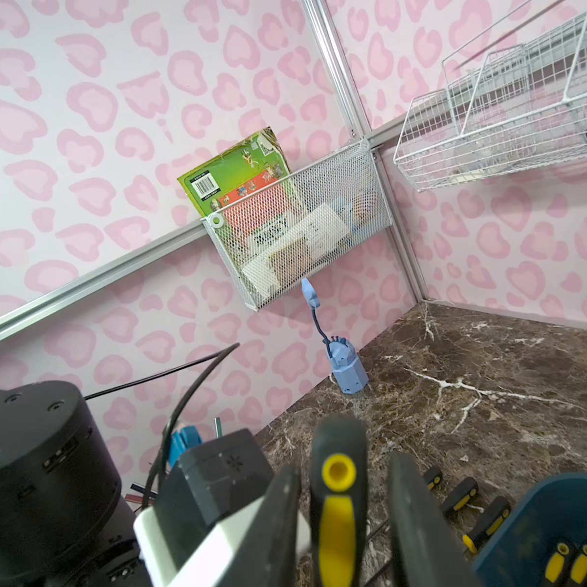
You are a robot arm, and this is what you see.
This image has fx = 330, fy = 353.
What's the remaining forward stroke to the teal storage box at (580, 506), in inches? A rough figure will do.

About 5 in.

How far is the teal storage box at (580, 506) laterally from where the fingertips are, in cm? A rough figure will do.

22 cm right.

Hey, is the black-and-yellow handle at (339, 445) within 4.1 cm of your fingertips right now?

Yes.

